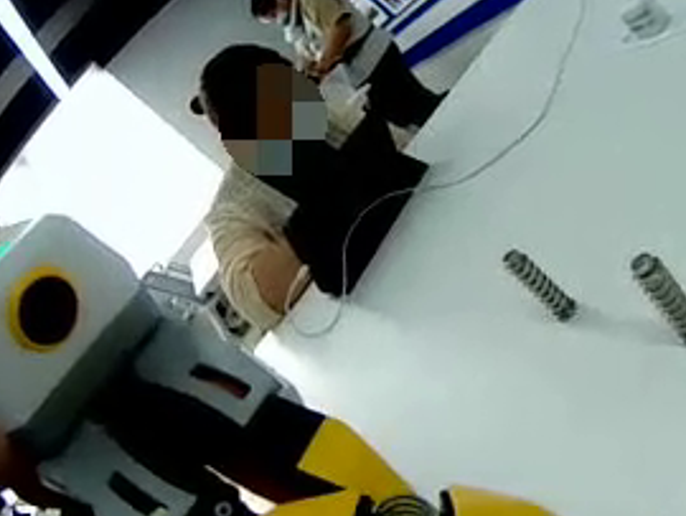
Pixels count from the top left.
Prompt: Given 10 cm, is point (677, 209) nearer the camera than that? Answer yes or no.
Response: No

Prompt: For this photo, is point (529, 158) or point (36, 85) closer to the camera? Answer in a sentence.
Response: When point (529, 158) and point (36, 85) are compared by distance to the camera, the closer is point (529, 158).

Prompt: Can you tell how far point (374, 80) is from the camera? Report lengths in cm. Tell me briefly.
Response: In camera coordinates, point (374, 80) has a depth of 243.2 cm.

Prompt: In terms of distance to the camera, which is greater: point (560, 285) or point (578, 382)? Answer in a sentence.
Response: When point (560, 285) and point (578, 382) are compared by camera distance, the farther is point (560, 285).

